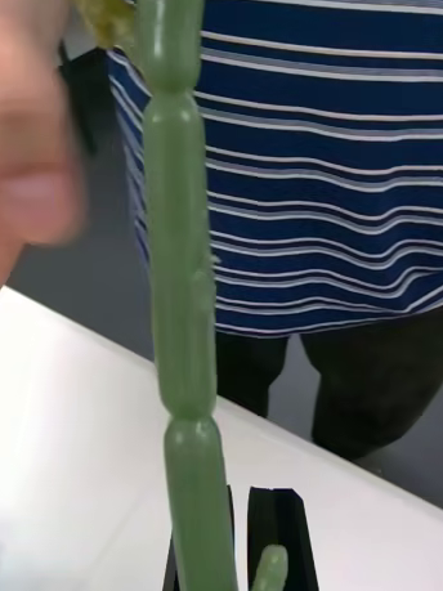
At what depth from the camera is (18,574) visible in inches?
16.48

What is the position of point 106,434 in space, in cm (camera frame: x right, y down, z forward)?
(-10.8, 13.0, 48.9)

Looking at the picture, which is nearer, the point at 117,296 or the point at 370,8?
the point at 370,8

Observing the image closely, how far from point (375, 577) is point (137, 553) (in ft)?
0.607

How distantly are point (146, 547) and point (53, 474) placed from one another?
0.361 feet

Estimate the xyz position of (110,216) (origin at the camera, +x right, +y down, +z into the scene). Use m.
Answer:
(-0.404, -0.287, 1.830)

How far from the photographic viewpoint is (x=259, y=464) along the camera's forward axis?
1.501 ft

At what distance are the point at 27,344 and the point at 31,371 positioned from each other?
1.49 inches

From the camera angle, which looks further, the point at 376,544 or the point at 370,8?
the point at 376,544

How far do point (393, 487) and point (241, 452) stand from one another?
13.2 cm

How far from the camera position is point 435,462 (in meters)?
1.154

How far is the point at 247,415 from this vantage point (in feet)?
1.607

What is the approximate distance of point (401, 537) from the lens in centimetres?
41.0

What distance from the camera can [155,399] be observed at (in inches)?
20.05

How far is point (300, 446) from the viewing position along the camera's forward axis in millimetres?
465

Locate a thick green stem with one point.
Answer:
[183,290]

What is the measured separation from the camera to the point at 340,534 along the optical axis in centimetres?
41.5
